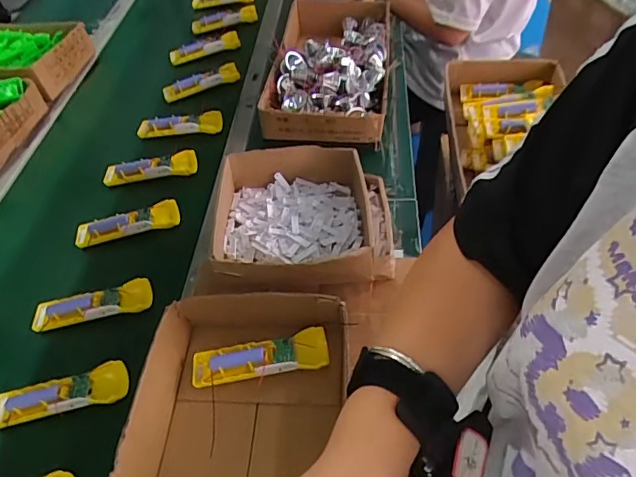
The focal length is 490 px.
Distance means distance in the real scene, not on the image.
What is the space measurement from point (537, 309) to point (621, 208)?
0.201ft

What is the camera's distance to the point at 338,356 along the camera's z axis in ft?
1.885

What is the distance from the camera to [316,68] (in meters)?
0.926

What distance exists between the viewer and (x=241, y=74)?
3.488ft

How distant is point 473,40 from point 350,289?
2.528ft

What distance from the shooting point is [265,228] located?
66.8 centimetres

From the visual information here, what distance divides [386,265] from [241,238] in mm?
199

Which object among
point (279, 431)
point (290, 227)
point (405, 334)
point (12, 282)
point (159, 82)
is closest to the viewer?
point (405, 334)

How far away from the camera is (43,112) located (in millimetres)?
1034

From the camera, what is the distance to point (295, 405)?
0.568 meters

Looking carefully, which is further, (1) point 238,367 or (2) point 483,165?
(2) point 483,165

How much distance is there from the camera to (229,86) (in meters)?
1.063

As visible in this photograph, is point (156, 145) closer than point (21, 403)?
No

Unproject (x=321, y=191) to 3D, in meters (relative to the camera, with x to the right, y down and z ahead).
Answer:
(0.005, -0.070, 0.724)

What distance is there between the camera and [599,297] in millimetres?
204

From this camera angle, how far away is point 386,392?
0.283 meters

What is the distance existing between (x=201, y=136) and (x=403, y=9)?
0.592m

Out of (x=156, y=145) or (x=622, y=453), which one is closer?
(x=622, y=453)

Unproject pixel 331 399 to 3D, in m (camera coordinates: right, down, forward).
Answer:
(0.016, 0.185, 0.561)

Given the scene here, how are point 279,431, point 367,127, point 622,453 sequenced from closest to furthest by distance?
point 622,453
point 279,431
point 367,127

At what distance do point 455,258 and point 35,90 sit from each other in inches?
40.39

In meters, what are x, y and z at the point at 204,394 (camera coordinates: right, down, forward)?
(-0.136, 0.186, 0.580)

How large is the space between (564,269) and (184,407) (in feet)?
1.529
